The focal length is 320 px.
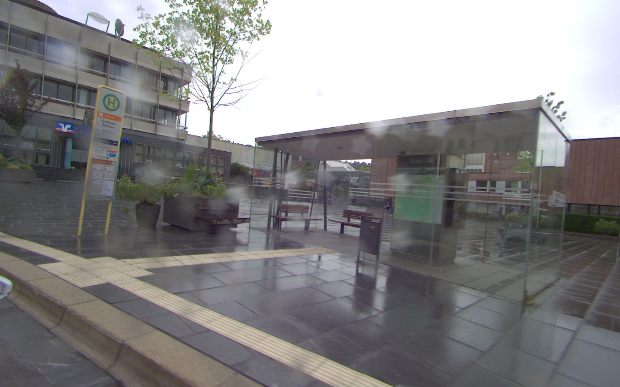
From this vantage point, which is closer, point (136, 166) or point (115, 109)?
point (115, 109)

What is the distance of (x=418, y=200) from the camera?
7.29 m

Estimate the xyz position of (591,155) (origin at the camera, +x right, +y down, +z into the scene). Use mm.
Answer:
(29315, -4696, 33366)

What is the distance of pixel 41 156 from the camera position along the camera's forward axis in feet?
87.4

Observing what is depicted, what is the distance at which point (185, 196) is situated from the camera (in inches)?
335

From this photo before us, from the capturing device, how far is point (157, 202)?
8704mm

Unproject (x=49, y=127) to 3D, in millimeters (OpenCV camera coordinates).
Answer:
(-21988, -6026, 26755)

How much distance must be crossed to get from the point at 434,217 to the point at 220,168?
33926 millimetres

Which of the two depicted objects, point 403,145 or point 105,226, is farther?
point 105,226

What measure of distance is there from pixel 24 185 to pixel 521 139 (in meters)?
23.7

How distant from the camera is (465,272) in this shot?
6580 mm

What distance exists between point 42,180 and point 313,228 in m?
20.2

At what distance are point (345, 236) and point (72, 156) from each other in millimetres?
29519

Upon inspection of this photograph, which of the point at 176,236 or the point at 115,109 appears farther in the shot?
the point at 176,236

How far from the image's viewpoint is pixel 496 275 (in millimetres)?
6542

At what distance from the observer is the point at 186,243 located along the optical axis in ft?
27.1

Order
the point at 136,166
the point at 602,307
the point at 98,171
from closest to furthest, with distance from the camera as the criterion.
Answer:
1. the point at 602,307
2. the point at 98,171
3. the point at 136,166

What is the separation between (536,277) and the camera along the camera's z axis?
677 centimetres

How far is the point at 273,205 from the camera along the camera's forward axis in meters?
9.89

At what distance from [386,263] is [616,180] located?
38.6 meters

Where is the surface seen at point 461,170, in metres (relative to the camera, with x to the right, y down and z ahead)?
(3.28, -0.67, 6.97)

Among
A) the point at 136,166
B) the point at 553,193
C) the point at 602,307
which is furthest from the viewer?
the point at 553,193

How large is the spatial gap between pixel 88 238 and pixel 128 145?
28.6 metres
